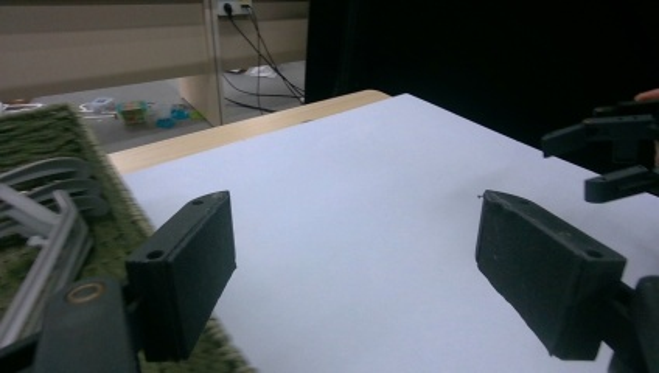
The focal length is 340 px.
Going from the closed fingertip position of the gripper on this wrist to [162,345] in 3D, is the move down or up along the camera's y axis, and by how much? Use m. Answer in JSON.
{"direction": "down", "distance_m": 0.026}

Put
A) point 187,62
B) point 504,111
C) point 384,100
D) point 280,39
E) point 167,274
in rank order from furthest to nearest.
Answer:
point 280,39, point 187,62, point 504,111, point 384,100, point 167,274

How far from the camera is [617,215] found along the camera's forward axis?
44.2cm

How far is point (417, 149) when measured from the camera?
537 millimetres

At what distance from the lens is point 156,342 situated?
0.069 m

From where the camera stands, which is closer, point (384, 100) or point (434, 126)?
point (434, 126)

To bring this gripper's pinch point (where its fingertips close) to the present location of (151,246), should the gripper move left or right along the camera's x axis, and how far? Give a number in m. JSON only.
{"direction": "left", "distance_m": 0.046}

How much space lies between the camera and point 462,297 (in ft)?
1.037

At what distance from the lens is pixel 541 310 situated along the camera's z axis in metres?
0.075

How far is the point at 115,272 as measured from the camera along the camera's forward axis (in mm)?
293

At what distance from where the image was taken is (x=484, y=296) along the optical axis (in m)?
0.320

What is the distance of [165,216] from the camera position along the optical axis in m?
0.363

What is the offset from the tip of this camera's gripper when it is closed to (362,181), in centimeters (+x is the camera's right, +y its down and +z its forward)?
(3.5, -1.5, 33.8)

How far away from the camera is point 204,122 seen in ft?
6.441

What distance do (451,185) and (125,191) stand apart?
39.1 centimetres

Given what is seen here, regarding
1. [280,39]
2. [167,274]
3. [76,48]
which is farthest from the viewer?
[280,39]

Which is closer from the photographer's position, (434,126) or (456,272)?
(456,272)

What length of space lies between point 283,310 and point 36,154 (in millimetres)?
260

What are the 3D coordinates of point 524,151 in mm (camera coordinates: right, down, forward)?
(330, -60, 569)

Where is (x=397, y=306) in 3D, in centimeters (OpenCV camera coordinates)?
(6.0, 10.7, 30.1)

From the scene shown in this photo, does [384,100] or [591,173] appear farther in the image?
[384,100]

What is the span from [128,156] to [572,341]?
1.782 feet

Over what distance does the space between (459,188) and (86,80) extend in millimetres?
1558

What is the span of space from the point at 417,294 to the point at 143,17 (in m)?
1.593

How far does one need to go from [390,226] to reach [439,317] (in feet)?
0.384

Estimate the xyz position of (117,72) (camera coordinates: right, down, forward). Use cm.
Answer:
(-90.9, -49.1, 143.3)

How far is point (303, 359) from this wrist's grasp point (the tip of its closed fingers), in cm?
19.1
